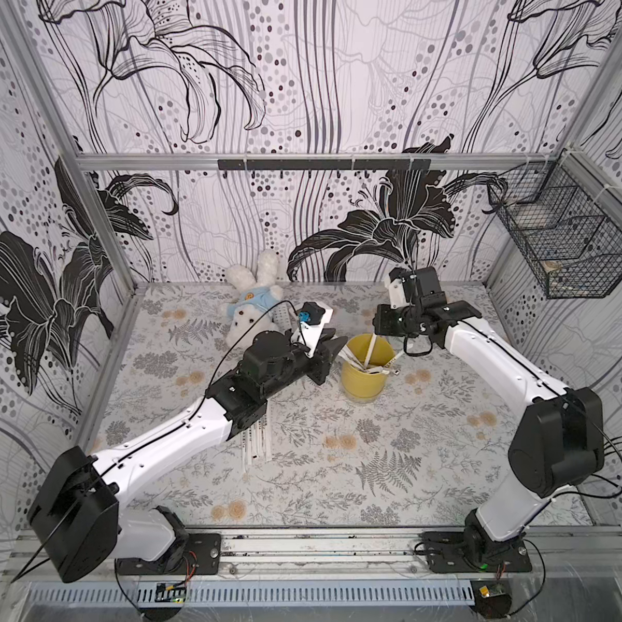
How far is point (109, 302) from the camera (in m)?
1.16
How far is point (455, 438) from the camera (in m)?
0.91
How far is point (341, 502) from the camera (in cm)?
82.0
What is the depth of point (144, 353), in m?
1.08
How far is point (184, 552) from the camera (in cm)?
74.6
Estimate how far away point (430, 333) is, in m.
0.64
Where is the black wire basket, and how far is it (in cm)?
(568, 229), 91.0 cm
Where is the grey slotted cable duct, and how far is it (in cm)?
(430, 595), 71.2 cm
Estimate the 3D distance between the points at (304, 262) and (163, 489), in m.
0.75
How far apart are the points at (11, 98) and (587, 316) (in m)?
1.32
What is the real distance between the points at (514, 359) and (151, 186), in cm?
92.8
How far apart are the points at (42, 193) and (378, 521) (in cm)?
101.9
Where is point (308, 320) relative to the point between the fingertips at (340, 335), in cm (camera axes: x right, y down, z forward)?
-6.8, -2.9, -11.8
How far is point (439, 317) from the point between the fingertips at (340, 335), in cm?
18.6
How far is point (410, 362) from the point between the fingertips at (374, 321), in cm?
22.3
